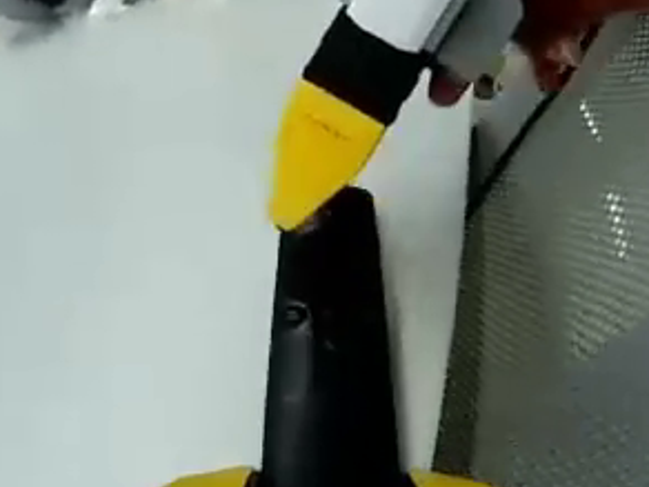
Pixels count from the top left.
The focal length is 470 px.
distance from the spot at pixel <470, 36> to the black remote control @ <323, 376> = 101 mm
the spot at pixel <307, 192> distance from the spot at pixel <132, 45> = 308 mm
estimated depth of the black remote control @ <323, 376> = 131 mm
